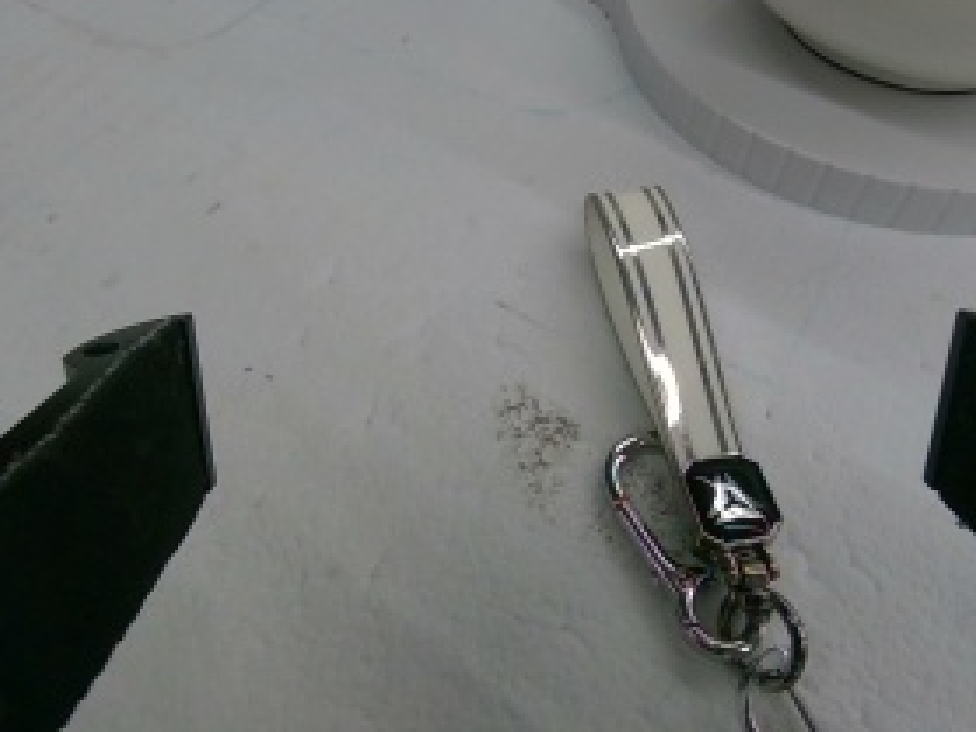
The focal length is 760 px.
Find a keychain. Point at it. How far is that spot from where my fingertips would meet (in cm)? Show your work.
Where the fingertips would meet: pixel (544, 369), depth ≈ 11.2 cm
Keychain: pixel (638, 246), depth ≈ 16.6 cm
Ahead = object depth - fingertip depth = 16.6 - 11.2 = 5.4 cm
Right of the fingertips ≈ 2.5 cm
Down from the fingertips ≈ -2.3 cm
Total distance = √(ahead² + right² + down²) = √(5.4² + 2.5² + (-2.3)²) = 6.4 cm
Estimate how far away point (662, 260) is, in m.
0.16
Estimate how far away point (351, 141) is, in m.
0.22
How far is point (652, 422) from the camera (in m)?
0.16
